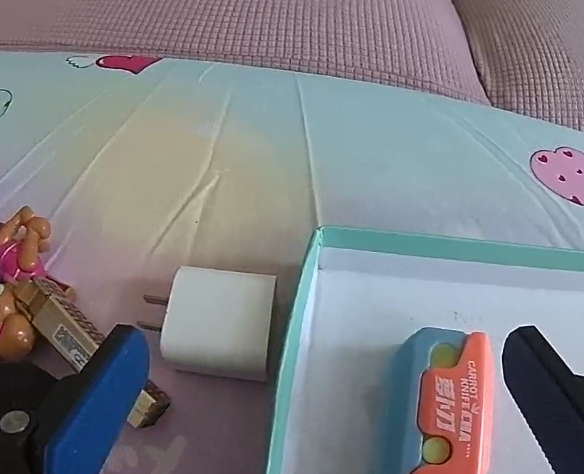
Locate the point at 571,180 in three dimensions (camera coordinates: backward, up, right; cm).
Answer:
(-24.3, 3.5, 18.3)

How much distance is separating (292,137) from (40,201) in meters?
0.152

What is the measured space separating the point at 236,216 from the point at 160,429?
0.110 meters

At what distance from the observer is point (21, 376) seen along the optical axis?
5.21 inches

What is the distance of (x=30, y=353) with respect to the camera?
0.552 feet

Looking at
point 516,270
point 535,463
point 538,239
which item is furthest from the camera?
point 538,239

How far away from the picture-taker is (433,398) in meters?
0.146

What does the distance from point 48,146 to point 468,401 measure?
267mm

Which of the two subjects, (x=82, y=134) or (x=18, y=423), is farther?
(x=82, y=134)

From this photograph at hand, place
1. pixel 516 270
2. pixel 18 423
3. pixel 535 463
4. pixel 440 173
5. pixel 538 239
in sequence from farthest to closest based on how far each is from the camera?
pixel 440 173
pixel 538 239
pixel 516 270
pixel 535 463
pixel 18 423

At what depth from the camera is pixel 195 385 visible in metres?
0.173

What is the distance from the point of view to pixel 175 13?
363mm

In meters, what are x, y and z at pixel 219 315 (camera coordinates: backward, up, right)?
(-0.167, -0.031, -0.028)

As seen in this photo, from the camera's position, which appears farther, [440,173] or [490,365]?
[440,173]

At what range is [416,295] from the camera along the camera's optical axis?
194 mm

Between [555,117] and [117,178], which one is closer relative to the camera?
[117,178]

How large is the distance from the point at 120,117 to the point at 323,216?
148 millimetres

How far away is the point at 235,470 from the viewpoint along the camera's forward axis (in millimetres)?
154

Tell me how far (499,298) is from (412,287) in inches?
1.73

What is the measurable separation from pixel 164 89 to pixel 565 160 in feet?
0.925

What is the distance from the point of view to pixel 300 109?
0.889ft

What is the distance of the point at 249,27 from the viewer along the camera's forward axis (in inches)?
13.85

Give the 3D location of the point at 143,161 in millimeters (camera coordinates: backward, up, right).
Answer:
(-238, 42, -86)
